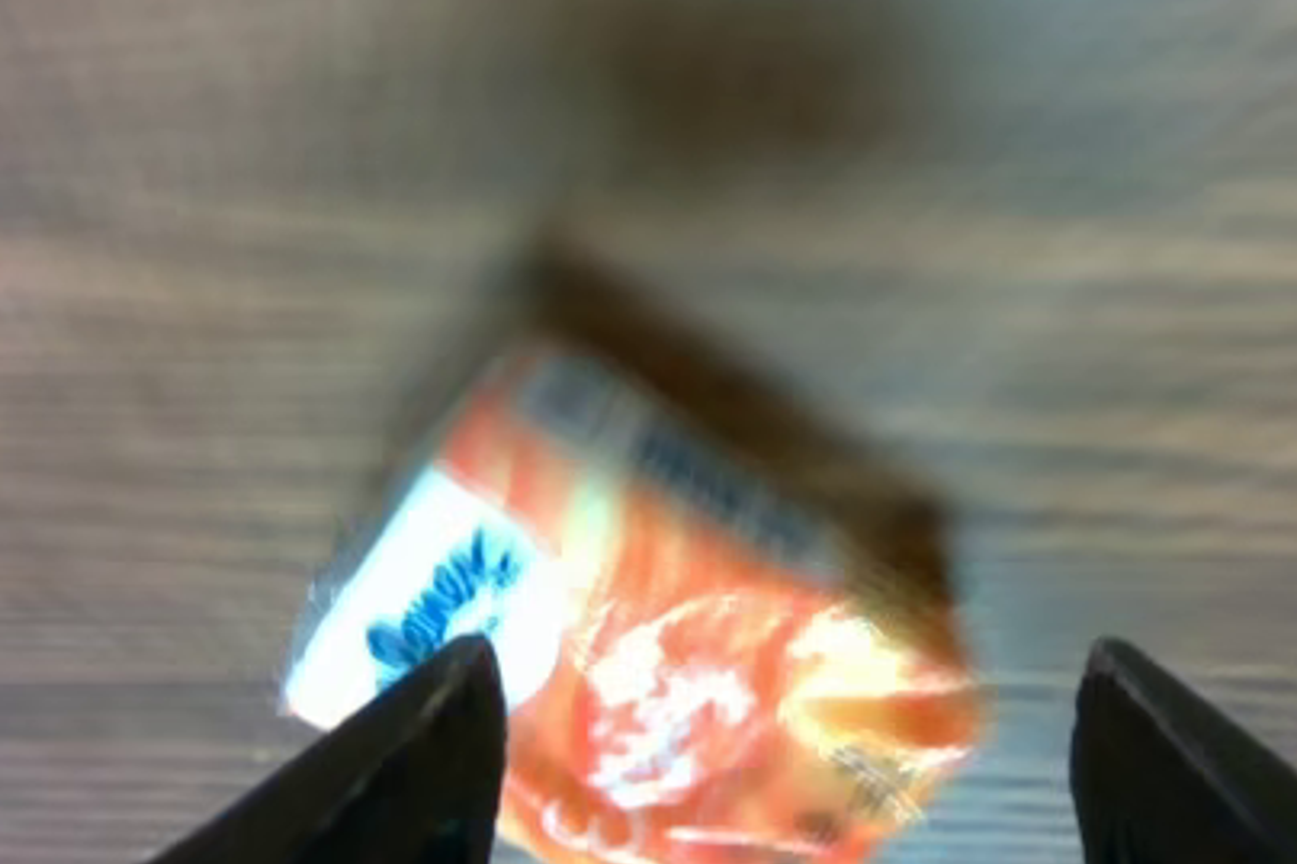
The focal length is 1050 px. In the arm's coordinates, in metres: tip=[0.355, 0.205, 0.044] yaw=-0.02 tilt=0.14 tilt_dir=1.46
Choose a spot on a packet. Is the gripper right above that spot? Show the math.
Packet: pixel (739, 688)
Where the gripper would land: (780, 532)
Error right in the picture: about -0.005 m
Error up in the picture: about -0.017 m
Picture right, in the arm's axes = (cos(yaw), sin(yaw)) = (cos(-0.02), sin(-0.02)) = (1.000, -0.020)
Picture up, in the arm's axes = (-sin(yaw), cos(yaw)) = (0.020, 1.000)
Move = error right * picture right + error up * picture up = -0.005 * (1.000, -0.020) + (-0.017) * (0.020, 1.000) = (-0.005, -0.017) m
Goal = tip + move = (0.355, 0.205) + (-0.005, -0.017) = (0.350, 0.188) m
Length of the move = sqrt((-0.005)^2 + (-0.017)^2) = 0.018 m
Lined up (within 0.02 m)? 0.018 < 0.02, so yes
